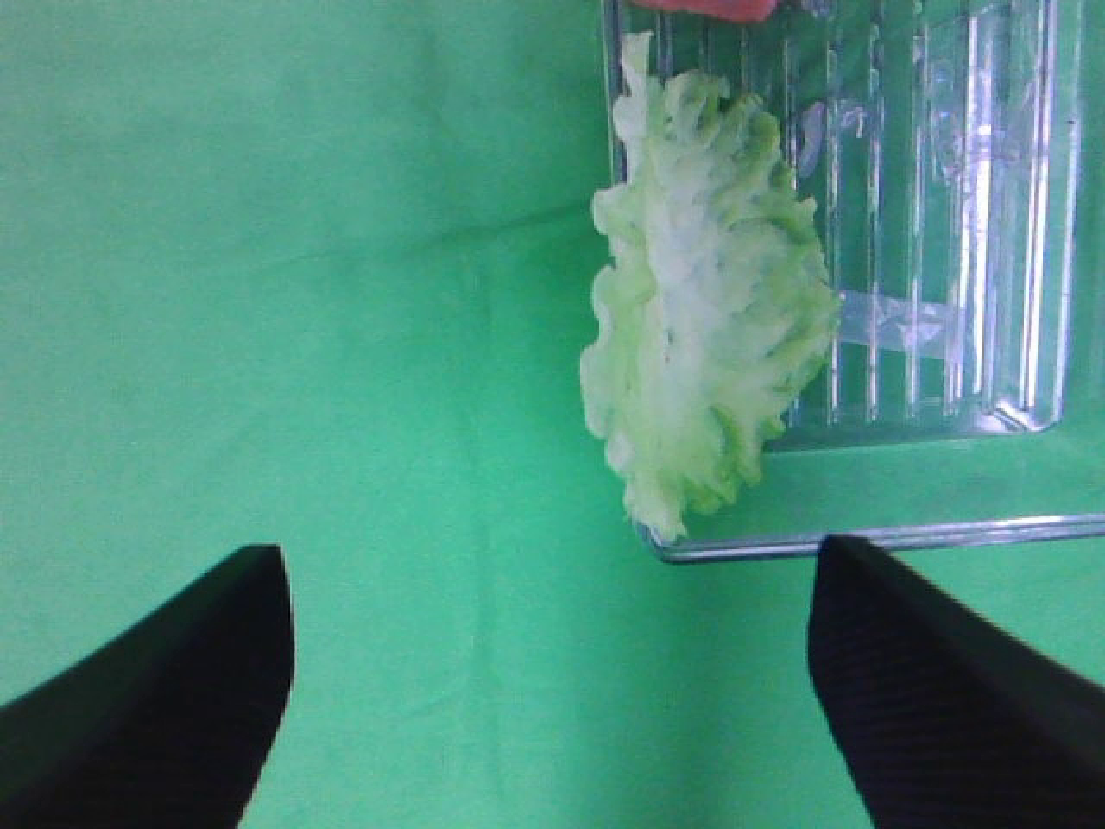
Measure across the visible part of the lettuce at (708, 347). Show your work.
Real span: about 11.0 cm
Edges: (695, 509), (730, 93)
Apparent span = sqrt((730 - 695)^2 + (509 - 93)^2) = 417 px
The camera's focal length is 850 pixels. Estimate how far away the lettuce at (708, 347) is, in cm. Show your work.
Distance from the camera = focal length * real span / apparent span = 850 * 11.0 / 417 = 22.4 cm
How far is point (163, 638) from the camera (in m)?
0.090
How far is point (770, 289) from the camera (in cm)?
23.7
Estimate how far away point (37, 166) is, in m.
0.237
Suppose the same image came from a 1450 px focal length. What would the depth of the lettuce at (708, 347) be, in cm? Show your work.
Distance from the camera = focal length * real span / apparent span = 1450 * 11.0 / 417 = 38.2 cm
